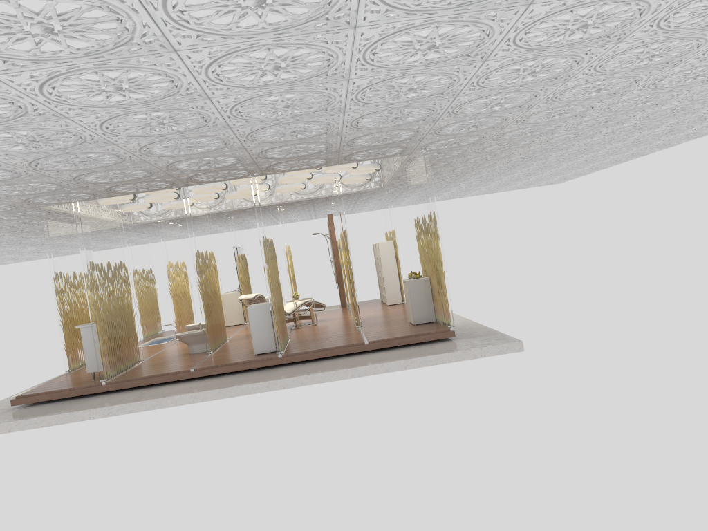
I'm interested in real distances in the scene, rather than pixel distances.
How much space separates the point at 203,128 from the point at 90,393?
4.42m

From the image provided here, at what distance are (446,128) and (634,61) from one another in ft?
8.98

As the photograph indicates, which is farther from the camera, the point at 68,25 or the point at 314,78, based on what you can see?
the point at 314,78

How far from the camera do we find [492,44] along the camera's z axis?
5.05 metres

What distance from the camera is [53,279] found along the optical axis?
34.0 ft

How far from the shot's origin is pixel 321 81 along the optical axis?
17.6 feet

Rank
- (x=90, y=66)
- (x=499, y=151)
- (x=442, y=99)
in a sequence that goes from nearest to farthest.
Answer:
(x=90, y=66) → (x=442, y=99) → (x=499, y=151)

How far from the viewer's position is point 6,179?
749 cm

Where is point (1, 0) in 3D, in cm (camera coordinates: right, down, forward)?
(-180, -135, 313)

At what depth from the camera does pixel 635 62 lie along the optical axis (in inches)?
250

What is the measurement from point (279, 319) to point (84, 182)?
130 inches

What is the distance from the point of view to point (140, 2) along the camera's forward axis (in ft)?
11.1

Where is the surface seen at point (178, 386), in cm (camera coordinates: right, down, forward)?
(-240, 165, 841)

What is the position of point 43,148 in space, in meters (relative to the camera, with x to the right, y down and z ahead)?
(-3.17, -1.19, 6.27)

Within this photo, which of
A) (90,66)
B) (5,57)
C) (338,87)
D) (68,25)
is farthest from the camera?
(338,87)

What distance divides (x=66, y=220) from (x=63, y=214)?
0.91 metres

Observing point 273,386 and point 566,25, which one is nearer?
point 566,25

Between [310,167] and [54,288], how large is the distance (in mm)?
4826

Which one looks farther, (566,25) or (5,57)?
(566,25)

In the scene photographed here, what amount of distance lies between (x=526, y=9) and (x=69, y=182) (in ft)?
21.2

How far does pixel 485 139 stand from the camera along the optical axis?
991cm

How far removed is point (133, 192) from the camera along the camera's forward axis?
994 cm

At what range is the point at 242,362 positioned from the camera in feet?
28.6
